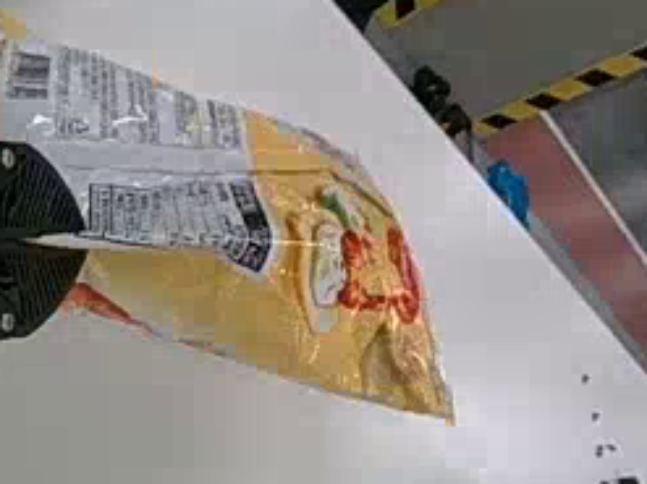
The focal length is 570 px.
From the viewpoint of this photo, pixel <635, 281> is 3.78 meters away.
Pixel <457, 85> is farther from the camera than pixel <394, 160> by 1.80 meters.
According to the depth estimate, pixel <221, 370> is 0.32 meters from the camera.
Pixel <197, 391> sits 0.30 meters from the camera.
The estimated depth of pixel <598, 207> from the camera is 3.61 meters.
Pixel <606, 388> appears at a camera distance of 0.72 meters.
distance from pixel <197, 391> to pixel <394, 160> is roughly 0.29 meters
